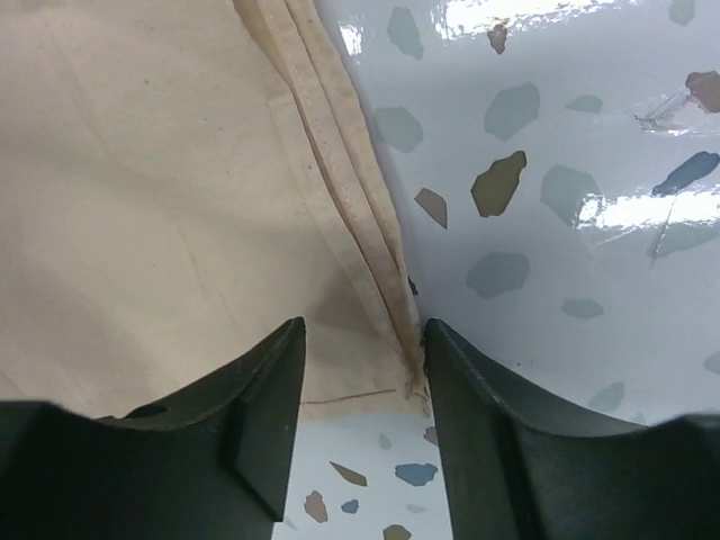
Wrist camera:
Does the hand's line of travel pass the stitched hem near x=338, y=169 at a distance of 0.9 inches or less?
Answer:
no
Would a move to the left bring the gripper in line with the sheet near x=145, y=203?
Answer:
yes
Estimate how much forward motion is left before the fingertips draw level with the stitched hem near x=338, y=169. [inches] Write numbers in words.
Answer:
one inch
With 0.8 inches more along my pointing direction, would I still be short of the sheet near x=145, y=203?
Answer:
yes
